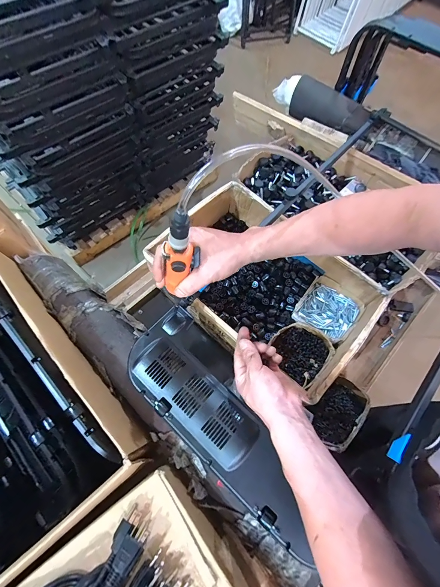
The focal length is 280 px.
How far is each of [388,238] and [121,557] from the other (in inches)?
21.99

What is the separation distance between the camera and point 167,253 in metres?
0.359

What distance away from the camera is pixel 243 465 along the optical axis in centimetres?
45.8

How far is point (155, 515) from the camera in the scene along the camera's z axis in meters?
0.420

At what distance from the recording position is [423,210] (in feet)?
1.132

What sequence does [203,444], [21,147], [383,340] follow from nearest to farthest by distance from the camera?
[203,444] → [383,340] → [21,147]

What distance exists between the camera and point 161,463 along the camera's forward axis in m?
0.513

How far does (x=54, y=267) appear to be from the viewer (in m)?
0.648

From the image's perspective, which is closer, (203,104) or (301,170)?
(301,170)

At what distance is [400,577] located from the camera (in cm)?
29.4

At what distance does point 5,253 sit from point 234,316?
0.563m

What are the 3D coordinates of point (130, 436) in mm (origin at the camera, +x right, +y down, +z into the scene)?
(-153, 243, 468)

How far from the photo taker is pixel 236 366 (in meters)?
0.476

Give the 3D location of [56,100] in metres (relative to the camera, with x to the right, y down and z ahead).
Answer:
(-0.579, -0.685, 0.976)

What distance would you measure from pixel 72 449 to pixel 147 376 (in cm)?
17.1

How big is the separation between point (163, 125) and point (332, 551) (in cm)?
216.3

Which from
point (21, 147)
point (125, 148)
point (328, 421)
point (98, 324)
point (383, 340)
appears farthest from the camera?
point (125, 148)

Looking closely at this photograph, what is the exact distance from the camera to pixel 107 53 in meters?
0.952

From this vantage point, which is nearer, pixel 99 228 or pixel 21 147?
pixel 21 147

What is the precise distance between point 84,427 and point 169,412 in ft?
0.472

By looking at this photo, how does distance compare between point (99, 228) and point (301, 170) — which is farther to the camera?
point (99, 228)

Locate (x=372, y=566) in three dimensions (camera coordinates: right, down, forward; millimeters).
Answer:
(164, 294, 296)

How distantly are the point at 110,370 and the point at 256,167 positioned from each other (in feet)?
2.511
